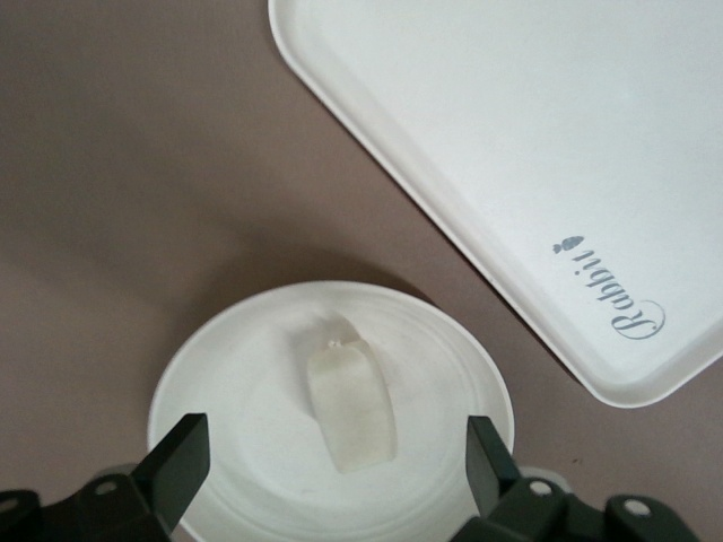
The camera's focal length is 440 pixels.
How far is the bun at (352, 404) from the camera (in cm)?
22.7
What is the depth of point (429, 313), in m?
0.217
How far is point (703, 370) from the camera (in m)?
0.263
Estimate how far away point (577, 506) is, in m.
0.103
